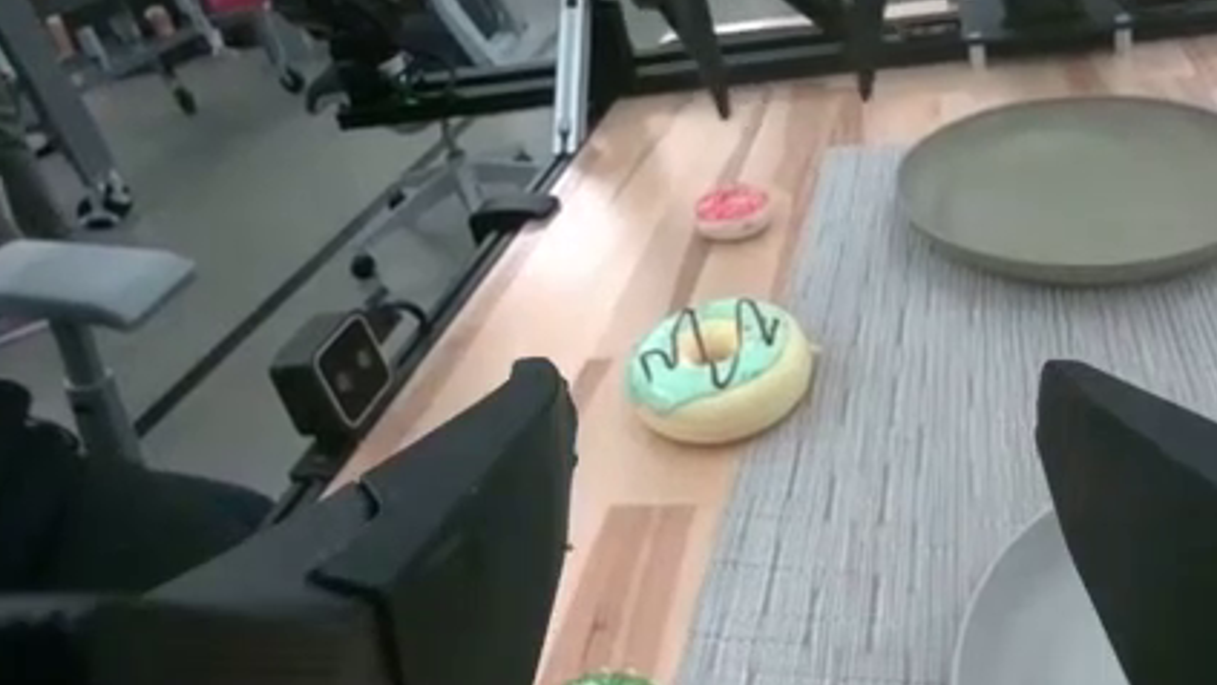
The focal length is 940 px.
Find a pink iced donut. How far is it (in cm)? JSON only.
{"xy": [737, 205], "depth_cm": 56.2}
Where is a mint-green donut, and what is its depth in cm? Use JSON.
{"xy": [668, 384], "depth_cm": 40.0}
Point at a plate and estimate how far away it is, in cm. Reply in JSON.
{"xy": [1083, 188], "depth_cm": 52.1}
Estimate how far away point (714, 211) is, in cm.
56.0
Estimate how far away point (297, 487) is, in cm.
42.7
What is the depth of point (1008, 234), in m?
0.49
